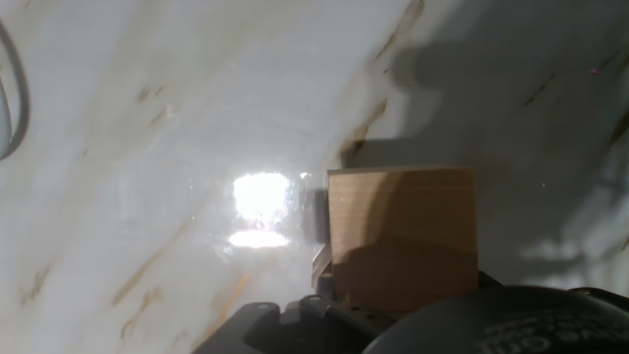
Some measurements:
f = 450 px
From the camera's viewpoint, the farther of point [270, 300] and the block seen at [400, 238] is point [270, 300].
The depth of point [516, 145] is 301mm.
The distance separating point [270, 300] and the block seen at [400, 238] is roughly 147mm.
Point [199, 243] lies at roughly 306mm from the camera.
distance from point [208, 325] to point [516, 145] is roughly 240mm
